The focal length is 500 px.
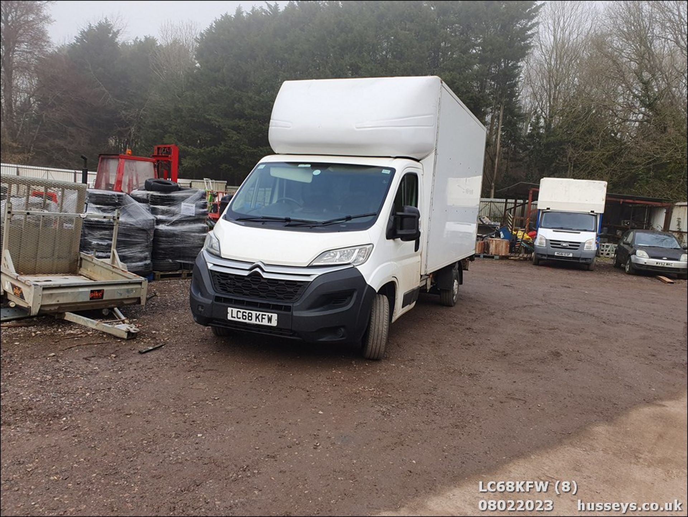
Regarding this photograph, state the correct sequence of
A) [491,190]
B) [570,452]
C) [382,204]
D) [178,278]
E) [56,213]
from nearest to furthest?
[570,452] < [382,204] < [56,213] < [178,278] < [491,190]

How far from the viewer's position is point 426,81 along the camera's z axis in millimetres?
5965

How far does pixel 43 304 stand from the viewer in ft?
17.4

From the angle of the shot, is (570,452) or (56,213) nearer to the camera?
(570,452)

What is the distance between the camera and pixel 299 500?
114 inches

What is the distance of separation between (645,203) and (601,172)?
3.59 metres

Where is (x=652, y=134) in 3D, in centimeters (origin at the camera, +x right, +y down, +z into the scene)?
(211, -85, 341)

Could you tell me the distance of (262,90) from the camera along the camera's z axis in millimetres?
31234

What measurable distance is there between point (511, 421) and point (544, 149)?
28110mm

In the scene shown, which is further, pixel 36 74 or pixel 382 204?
pixel 36 74

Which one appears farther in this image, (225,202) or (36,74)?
(36,74)

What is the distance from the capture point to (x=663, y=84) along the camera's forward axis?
7.48ft

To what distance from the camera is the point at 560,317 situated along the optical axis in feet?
28.5

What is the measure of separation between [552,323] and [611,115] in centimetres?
393

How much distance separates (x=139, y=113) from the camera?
3638 centimetres

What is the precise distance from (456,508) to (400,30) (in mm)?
27558

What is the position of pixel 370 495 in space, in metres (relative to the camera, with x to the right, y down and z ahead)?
(0.16, 1.41, 2.97)

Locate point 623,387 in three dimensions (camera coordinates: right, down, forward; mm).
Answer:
(2899, 1335, 5164)

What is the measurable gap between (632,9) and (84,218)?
24.5 feet

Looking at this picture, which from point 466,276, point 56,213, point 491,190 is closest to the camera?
point 56,213

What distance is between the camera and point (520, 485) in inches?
124

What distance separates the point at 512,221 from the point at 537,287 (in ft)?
39.1

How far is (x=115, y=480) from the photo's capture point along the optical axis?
2.95 metres
